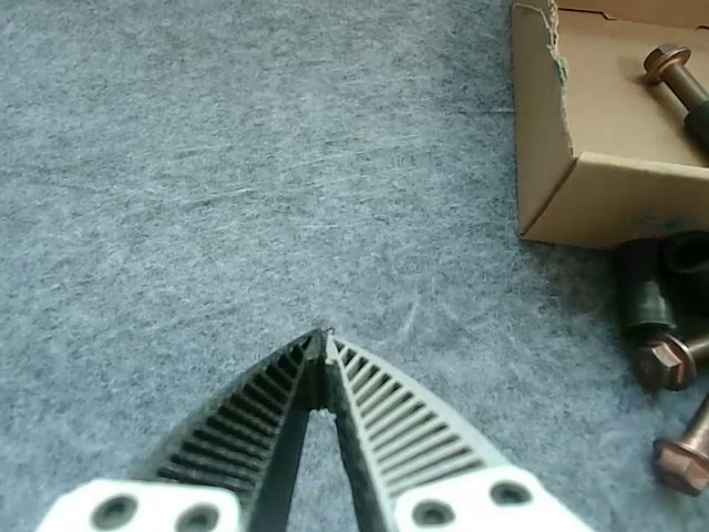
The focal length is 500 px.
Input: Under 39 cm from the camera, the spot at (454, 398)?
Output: Yep.
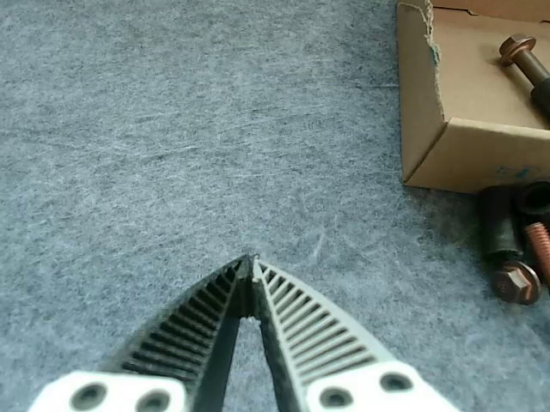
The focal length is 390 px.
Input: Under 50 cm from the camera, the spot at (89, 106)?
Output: Yep.
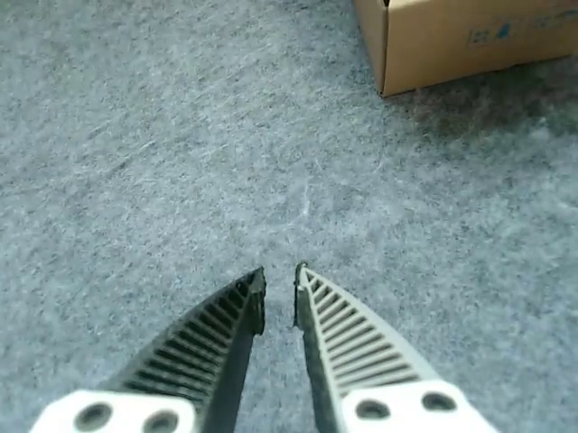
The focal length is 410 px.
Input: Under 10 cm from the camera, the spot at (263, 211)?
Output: Nope.
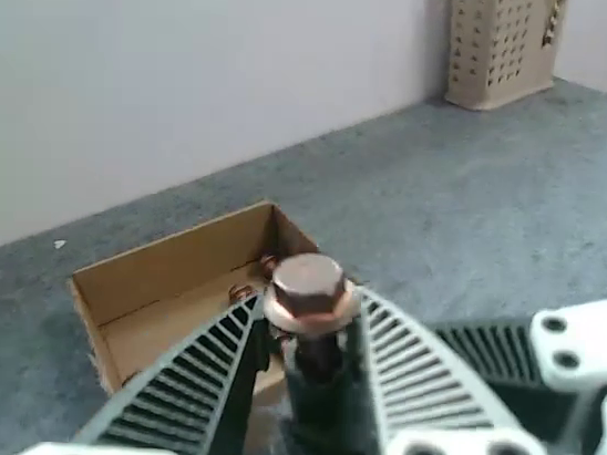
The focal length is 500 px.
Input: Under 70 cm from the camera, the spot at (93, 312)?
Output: Yep.
